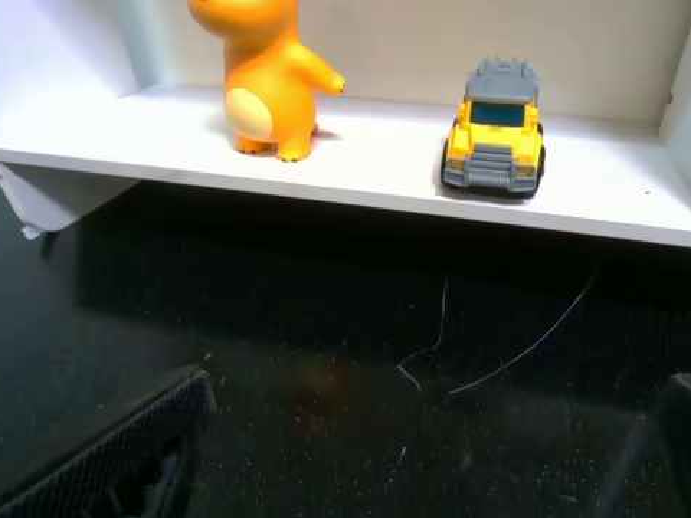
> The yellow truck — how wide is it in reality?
52 mm
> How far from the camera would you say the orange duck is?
307 mm
